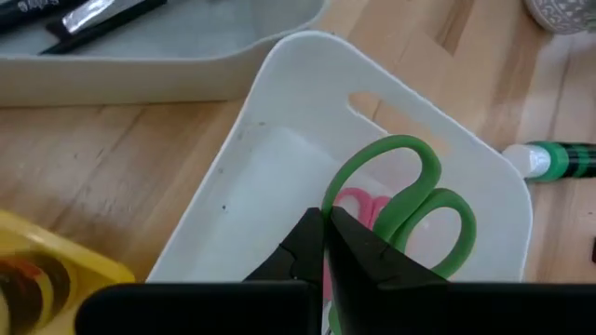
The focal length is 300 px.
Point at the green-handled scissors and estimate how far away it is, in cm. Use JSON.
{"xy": [421, 198], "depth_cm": 10.5}
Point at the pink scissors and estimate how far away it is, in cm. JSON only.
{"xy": [371, 205], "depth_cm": 19.4}
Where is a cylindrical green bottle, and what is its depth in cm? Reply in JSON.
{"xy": [547, 161], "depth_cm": 23.0}
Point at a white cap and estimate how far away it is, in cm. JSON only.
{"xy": [528, 156], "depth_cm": 22.8}
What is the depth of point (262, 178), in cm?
17.3
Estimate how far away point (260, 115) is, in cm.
17.0
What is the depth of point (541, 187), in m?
0.27
